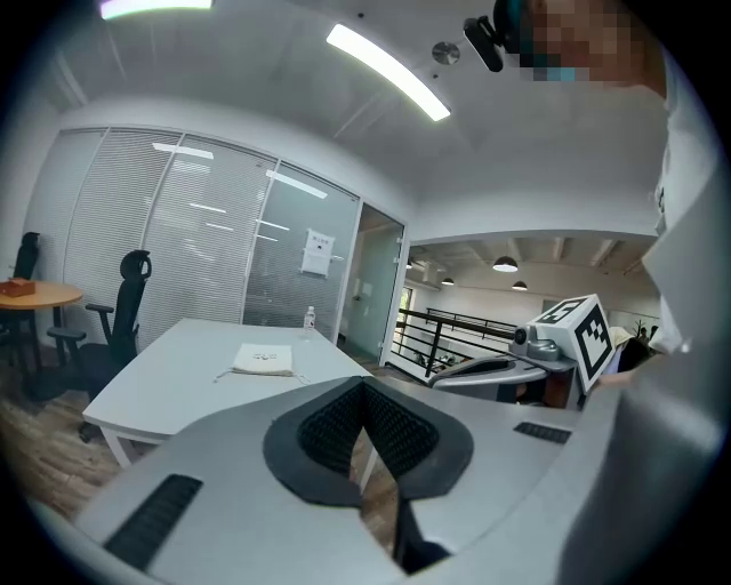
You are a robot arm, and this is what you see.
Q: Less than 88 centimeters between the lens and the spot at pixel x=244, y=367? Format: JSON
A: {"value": true}
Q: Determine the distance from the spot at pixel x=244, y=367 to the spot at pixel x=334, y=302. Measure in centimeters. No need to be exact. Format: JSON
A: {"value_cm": 153}
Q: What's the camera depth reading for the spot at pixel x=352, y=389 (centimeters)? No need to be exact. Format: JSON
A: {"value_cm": 10}
